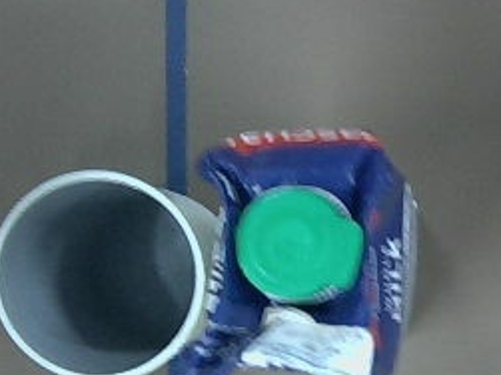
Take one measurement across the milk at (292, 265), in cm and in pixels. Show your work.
Actual size ~ 6.1 cm
Endpoints: (214, 261), (413, 273)
Size in pixels = sqrt((413 - 214)**2 + (273 - 261)**2) = 199 px
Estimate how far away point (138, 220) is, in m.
0.445
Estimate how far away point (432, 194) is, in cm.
43.9
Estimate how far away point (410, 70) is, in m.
0.436
